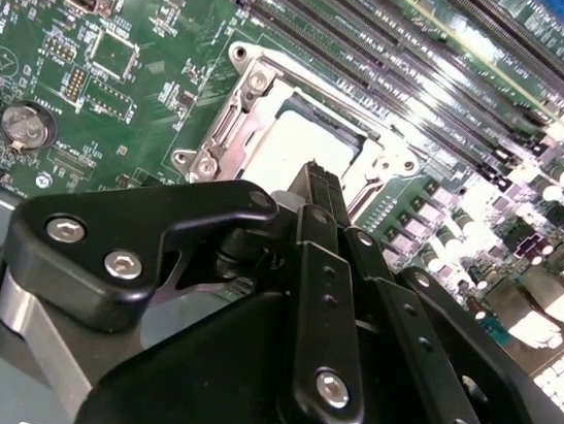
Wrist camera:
Give me the depth of the pale cpu at x=286, y=142. Answer in inches. A rough figure will do. Just the number.
Answer: 7
Give me the depth of the point at x=552, y=64. Answer in inches. A rough figure will do. Just the number.
Answer: 7
Give me the depth of the point at x=225, y=130. Answer in inches. A rough figure will do. Just the number.
Answer: 7
Give me the depth of the point at x=543, y=383. Answer in inches. A rough figure will do. Just the number.
Answer: 8
Give me the depth of the point at x=230, y=177. Answer in inches. A rough figure will do. Just the number.
Answer: 8
